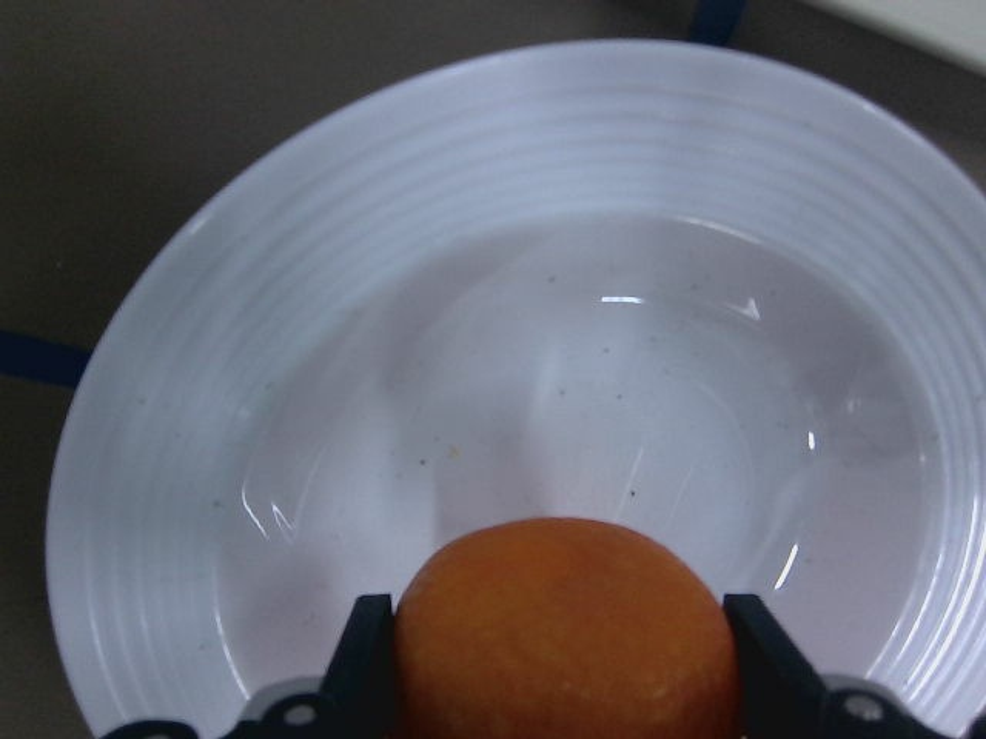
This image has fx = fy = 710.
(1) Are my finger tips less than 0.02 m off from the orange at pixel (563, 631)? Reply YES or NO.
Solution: NO
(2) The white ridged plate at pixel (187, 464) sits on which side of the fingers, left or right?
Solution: To line up with the white ridged plate at pixel (187, 464), the gripper must shift left.
